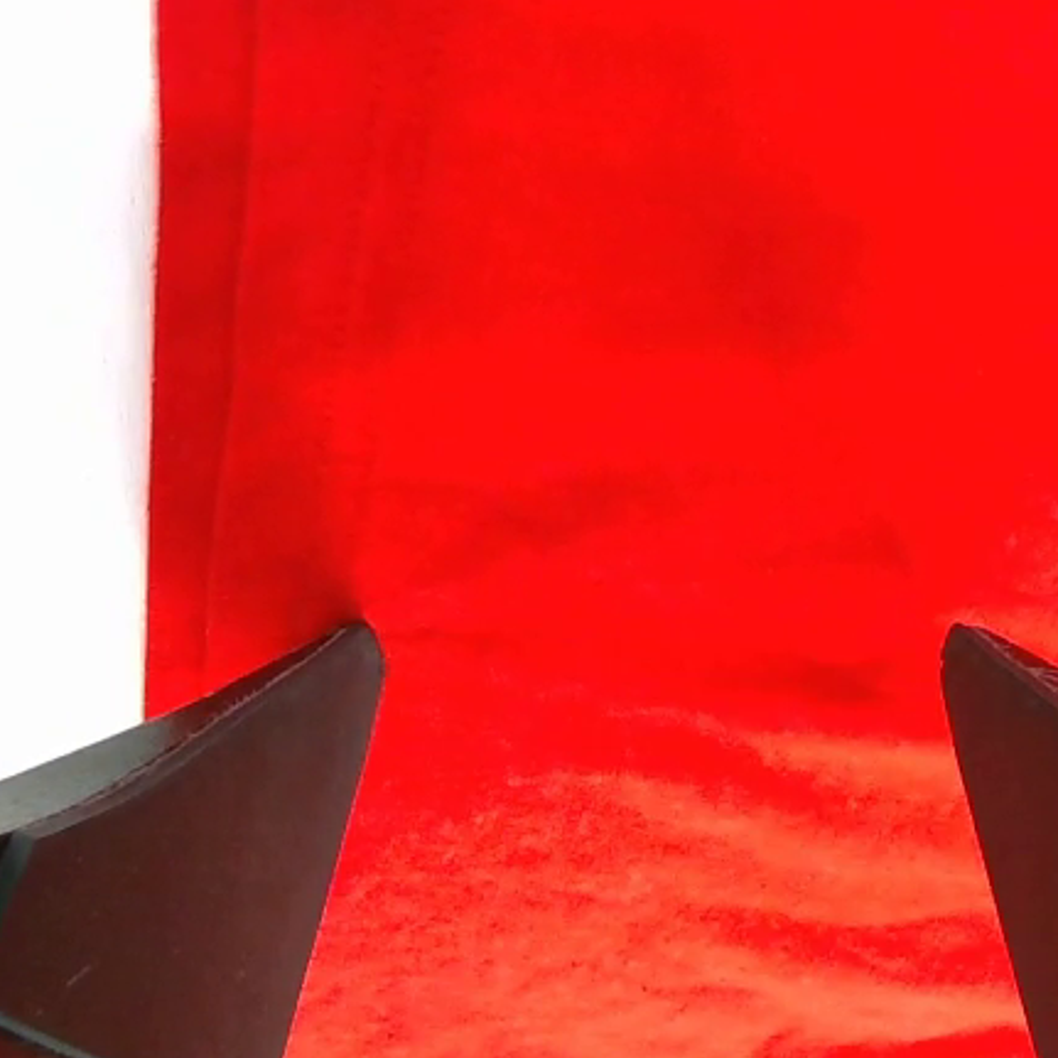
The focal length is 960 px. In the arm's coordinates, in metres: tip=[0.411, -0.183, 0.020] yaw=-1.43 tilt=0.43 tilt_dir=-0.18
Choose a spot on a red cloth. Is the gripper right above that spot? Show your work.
Red cloth: at (683, 420)
Where the gripper would land: (629, 646)
Error right in the picture ≈ 0.008 m
Error up in the picture ≈ 0.037 m
Picture right, in the arm's axes = (cos(yaw), sin(yaw)) = (cos(-1.43), sin(-1.43)) = (0.140, -0.990)
Picture up, in the arm's axes = (-sin(yaw), cos(yaw)) = (0.990, 0.140)
Move = error right × picture right + error up × picture up = 0.008 × (0.140, -0.990) + 0.037 × (0.990, 0.140) = (0.038, -0.003) m
Goal = tip + move = (0.411, -0.183) + (0.038, -0.003) = (0.449, -0.186) m
Length of the move = √(0.038² + (-0.003)²) = 0.038 m
Lined up (within 0.02 m)? 0.038 ≥ 0.02, so no
